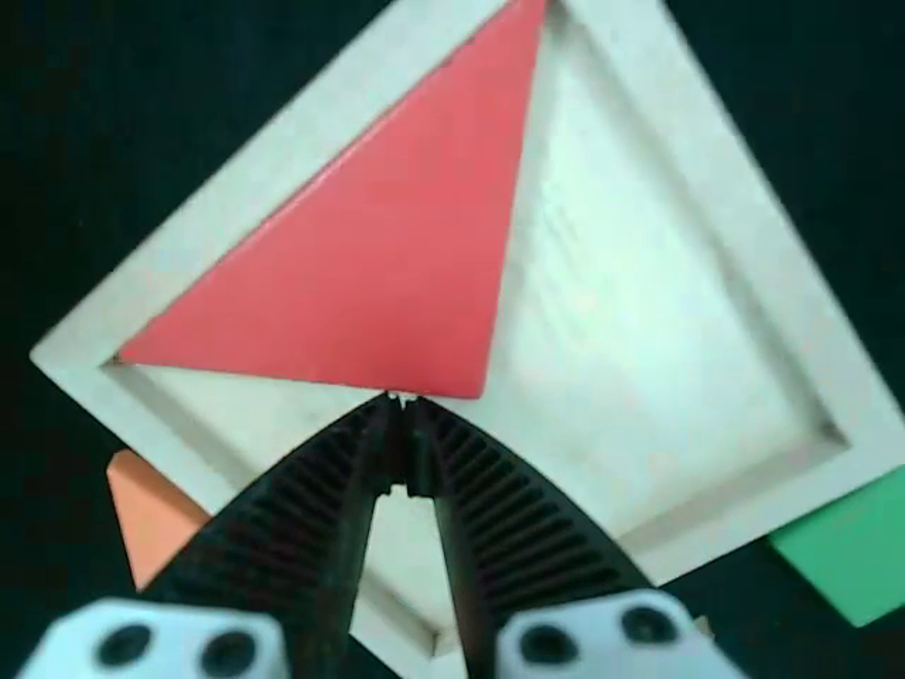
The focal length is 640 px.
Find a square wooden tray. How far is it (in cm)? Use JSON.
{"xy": [707, 184], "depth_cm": 10.7}
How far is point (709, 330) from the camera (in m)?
0.122
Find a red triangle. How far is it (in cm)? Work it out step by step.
Location: (381, 241)
Edge pixels: (321, 169), (488, 356)
Size in the image = sqrt((488 - 321)^2 + (356 - 169)^2) = 251 px
True size ≈ 4.4 cm
Distance from the camera = focal length * true size / size in the image = 640 * 4.4 / 251 = 11.2 cm
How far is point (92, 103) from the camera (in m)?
0.114
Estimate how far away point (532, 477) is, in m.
0.100
